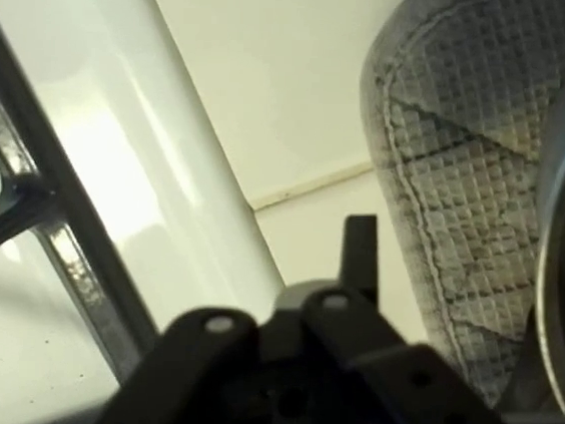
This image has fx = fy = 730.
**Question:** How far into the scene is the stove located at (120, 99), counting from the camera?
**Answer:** 216 millimeters

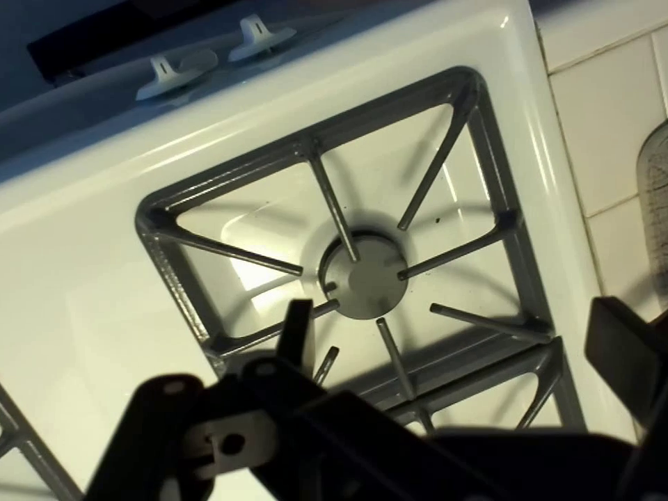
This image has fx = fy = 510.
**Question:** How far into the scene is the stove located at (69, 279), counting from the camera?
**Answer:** 370 millimeters

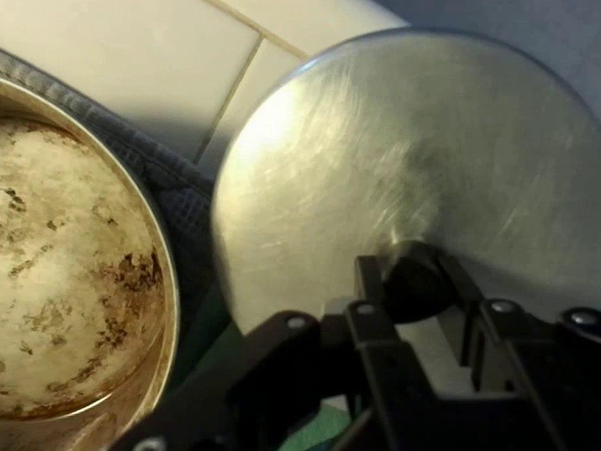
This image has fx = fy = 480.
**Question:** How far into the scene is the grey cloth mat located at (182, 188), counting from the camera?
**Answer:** 228 millimeters

